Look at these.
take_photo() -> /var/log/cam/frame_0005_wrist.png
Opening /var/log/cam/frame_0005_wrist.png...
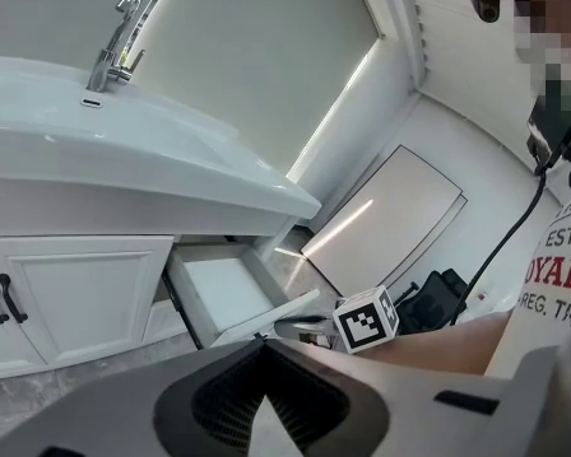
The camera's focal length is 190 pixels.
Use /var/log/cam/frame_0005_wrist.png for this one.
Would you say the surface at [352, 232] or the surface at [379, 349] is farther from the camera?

surface at [352, 232]

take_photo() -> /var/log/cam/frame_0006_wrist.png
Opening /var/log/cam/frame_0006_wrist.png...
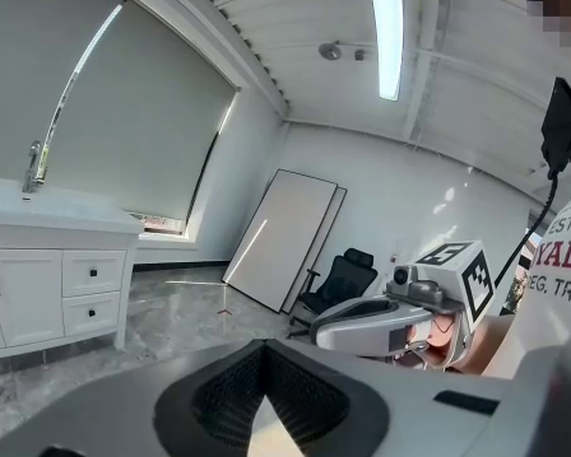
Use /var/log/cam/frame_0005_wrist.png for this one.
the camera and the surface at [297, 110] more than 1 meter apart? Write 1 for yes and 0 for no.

1

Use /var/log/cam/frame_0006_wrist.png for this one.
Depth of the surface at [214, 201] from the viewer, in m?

2.65

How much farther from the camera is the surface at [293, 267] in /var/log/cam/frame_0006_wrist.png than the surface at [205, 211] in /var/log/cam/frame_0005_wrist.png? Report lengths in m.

2.12

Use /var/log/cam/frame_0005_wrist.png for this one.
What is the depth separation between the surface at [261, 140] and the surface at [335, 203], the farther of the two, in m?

1.26

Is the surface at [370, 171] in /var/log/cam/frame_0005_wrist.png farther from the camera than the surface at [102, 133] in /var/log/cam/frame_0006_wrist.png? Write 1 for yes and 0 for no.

1

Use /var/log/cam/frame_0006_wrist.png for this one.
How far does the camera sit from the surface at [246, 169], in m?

3.05

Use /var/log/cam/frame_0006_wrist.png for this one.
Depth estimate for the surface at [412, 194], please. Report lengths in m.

2.60

